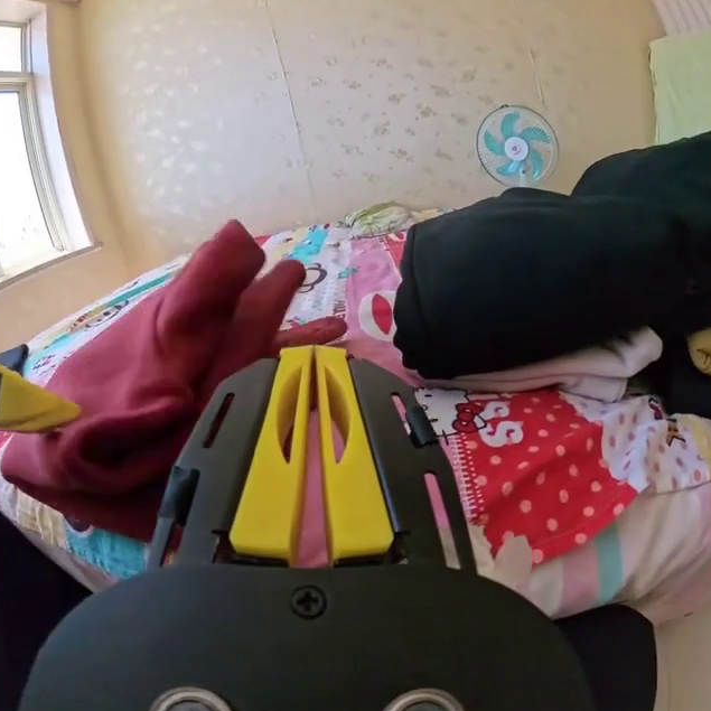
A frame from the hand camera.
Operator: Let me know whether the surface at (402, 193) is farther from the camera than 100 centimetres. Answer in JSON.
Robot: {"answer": true}
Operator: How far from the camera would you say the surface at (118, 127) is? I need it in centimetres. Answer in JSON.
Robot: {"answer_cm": 133.3}
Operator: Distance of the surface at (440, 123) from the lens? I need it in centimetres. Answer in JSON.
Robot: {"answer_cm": 137.0}
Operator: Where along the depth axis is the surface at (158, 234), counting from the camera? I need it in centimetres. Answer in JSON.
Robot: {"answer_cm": 172.0}
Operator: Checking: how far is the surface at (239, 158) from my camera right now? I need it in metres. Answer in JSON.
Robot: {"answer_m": 1.509}
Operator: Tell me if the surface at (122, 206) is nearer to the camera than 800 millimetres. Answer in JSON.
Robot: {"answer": false}
